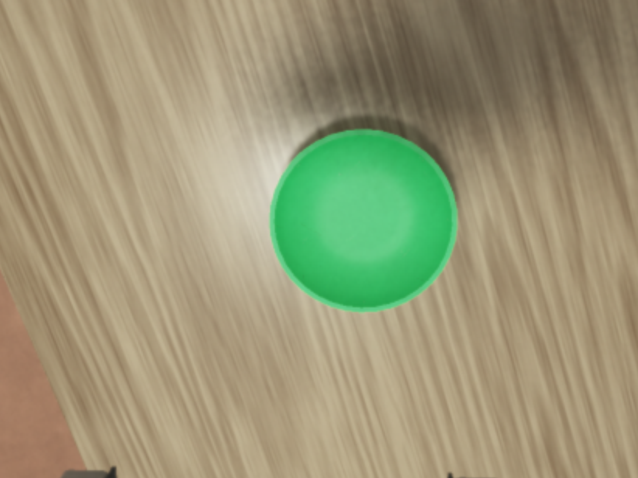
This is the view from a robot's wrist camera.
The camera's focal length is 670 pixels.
estimated depth of the point at <64, 317>: 44.5cm.
depth reading for the bowl at <364, 221>: 41.2cm.
the point at <517, 287> camera distance: 42.1cm.
the point at <396, 81> distance from the bowl at <364, 221>: 8.6cm.
measured depth of the point at <89, 107>: 40.9cm.
camera depth of the point at <210, 384>: 45.1cm.
distance camera to the point at <396, 81>: 39.4cm.
the point at <210, 384> / the point at <64, 317> distance: 10.5cm.
